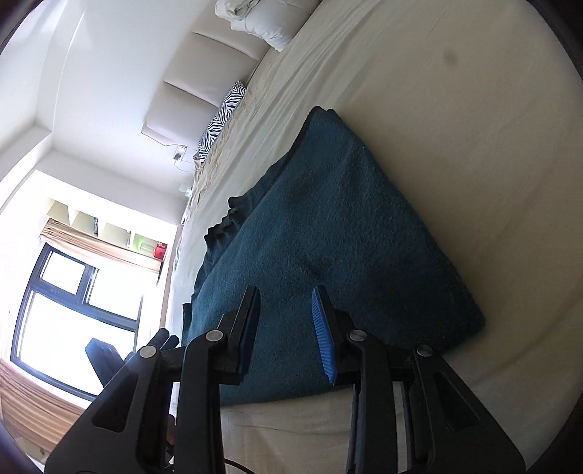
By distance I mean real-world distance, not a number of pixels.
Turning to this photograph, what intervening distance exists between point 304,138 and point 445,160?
0.168 metres

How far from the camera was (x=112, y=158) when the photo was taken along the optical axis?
1.744 meters

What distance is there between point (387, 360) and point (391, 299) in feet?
0.149

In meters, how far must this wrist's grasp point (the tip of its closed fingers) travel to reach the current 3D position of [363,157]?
0.110

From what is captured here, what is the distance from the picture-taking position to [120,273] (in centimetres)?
219.4

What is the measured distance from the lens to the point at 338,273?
0.131 meters

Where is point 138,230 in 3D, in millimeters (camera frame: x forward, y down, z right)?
(2084, -31, -1627)

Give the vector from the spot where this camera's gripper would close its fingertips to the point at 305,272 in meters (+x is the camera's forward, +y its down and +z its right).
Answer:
(0.026, -0.009, 0.012)

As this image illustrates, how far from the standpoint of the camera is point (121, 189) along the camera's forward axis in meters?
1.869

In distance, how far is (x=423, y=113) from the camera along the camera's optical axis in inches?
4.79

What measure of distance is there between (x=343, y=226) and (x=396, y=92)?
0.132 meters

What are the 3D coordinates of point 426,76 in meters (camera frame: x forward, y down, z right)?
(0.123, -0.128, 0.114)

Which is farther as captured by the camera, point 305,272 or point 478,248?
point 305,272

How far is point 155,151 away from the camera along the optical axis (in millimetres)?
1837

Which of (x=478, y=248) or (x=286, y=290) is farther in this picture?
(x=286, y=290)

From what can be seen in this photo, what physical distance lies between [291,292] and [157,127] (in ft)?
6.667

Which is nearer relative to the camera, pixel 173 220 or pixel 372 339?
pixel 372 339

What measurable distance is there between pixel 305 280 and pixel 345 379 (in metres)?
0.094

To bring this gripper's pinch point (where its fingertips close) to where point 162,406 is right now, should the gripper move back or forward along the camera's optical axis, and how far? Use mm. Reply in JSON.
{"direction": "back", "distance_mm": 83}

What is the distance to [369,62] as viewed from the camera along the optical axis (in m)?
0.196

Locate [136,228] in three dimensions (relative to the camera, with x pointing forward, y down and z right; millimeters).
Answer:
(2053, -55, -1637)

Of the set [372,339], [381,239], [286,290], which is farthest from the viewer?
[286,290]

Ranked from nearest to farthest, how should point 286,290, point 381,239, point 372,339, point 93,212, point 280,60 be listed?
point 372,339 → point 381,239 → point 286,290 → point 280,60 → point 93,212

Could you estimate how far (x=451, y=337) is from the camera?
72mm

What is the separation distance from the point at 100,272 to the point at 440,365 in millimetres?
3183

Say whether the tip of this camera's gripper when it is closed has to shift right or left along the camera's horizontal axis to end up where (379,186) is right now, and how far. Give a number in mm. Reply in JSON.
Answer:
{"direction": "right", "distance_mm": 56}

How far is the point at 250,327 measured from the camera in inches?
3.42
